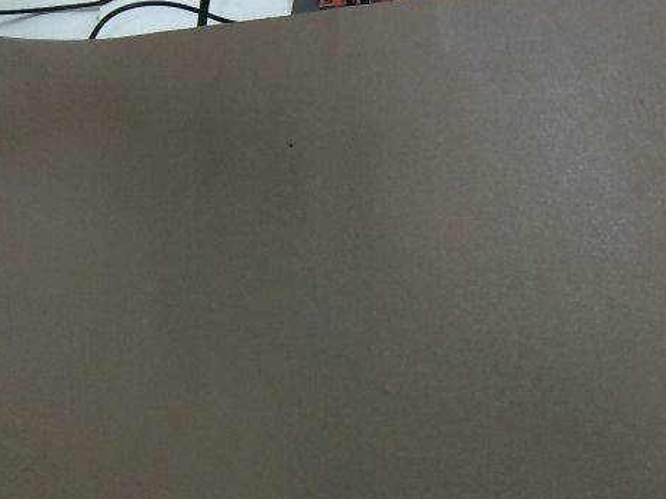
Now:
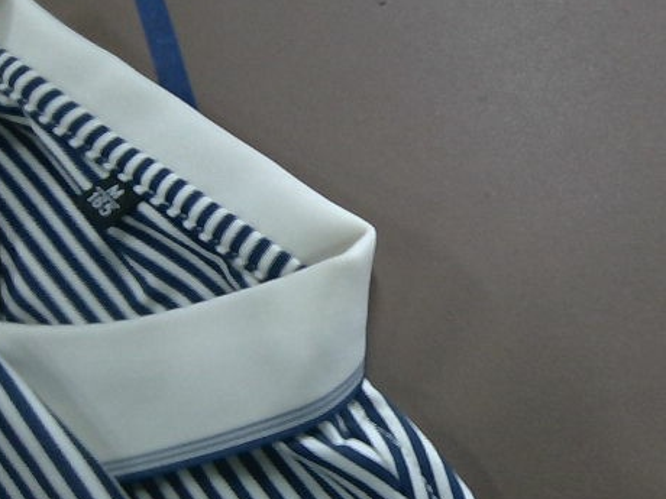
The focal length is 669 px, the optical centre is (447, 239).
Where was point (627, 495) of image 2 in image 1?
out of view
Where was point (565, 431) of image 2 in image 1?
out of view
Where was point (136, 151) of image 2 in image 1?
out of view
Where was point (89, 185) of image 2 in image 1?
out of view
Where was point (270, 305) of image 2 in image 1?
out of view
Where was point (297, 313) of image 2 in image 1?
out of view
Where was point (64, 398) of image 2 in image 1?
out of view
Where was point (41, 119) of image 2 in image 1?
out of view
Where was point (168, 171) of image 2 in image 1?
out of view
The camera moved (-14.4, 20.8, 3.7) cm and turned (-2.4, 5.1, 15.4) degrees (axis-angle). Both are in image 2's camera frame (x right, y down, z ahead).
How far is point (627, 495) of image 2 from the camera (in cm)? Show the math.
Match in image 1: out of view, so can't triangulate
Depth by eye ≈ 17.3 cm
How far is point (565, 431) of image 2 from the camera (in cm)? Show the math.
Match in image 1: out of view, so can't triangulate
Depth by eye ≈ 17.9 cm
